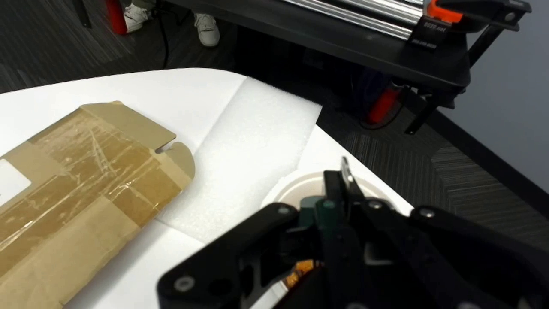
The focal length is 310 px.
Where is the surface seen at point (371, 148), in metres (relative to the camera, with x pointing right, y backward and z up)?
(0.432, -1.436, 0.033)

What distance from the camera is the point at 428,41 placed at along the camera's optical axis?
0.40 m

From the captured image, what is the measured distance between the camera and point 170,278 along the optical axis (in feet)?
0.28

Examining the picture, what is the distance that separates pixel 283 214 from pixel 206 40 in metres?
1.61

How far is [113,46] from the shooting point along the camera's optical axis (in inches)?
60.45

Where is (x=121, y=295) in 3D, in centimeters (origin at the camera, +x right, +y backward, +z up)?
(-13.6, -27.6, -12.3)

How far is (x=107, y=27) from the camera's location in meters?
1.61

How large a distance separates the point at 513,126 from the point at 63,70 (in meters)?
1.96

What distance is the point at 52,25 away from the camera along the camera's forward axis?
61.56 inches

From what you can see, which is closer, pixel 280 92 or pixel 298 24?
pixel 298 24

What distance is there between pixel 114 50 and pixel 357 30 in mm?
1468

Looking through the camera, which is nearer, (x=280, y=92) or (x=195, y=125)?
(x=195, y=125)

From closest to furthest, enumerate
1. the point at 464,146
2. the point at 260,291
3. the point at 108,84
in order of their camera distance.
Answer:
1. the point at 260,291
2. the point at 108,84
3. the point at 464,146

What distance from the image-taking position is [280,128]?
0.40 meters

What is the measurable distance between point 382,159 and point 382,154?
3.1cm

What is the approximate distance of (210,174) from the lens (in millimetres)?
350

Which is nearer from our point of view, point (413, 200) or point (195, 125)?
point (195, 125)

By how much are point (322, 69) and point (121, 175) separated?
150.4 cm

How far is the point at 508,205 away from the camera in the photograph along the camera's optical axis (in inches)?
54.17

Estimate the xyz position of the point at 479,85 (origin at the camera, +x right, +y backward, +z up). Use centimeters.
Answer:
(84.7, -131.6, 29.5)

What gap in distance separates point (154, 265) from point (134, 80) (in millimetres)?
252

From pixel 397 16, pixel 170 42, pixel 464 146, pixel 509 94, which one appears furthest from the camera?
pixel 170 42

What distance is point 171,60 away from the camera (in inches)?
60.08
